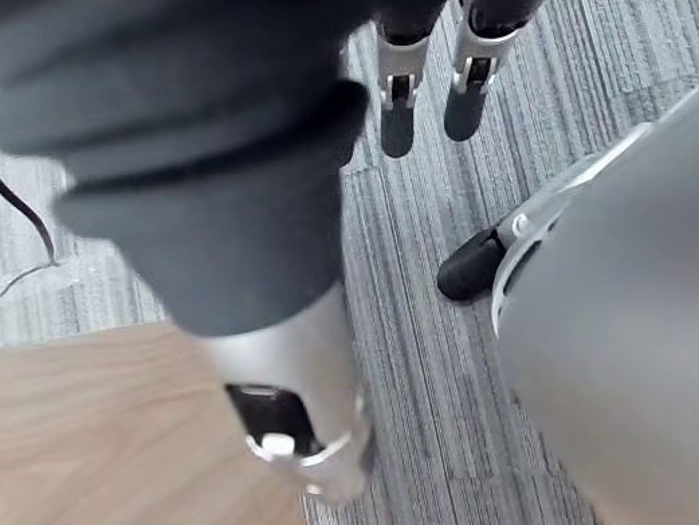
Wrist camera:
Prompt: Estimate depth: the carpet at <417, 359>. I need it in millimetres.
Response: 609

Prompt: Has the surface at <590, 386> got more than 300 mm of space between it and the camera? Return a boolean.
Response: False

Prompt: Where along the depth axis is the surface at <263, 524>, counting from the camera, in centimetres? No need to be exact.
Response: 58

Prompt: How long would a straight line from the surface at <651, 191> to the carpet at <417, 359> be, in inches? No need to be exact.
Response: 20

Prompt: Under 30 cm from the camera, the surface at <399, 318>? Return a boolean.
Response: False

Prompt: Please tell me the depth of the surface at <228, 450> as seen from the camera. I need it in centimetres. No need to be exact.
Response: 56

